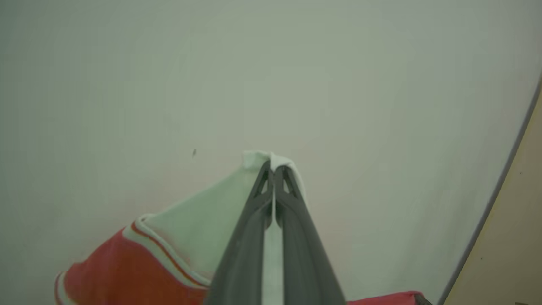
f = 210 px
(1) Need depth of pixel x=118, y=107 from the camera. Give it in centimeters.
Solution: Roughly 20.2 cm.
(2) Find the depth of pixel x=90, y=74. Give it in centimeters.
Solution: Roughly 18.5 cm.
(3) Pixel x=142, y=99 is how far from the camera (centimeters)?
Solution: Roughly 21.5 cm.
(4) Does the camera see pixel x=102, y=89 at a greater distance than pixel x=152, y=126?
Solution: Nope.
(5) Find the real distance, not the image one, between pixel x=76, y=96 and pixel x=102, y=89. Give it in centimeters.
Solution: Roughly 2.3 cm.
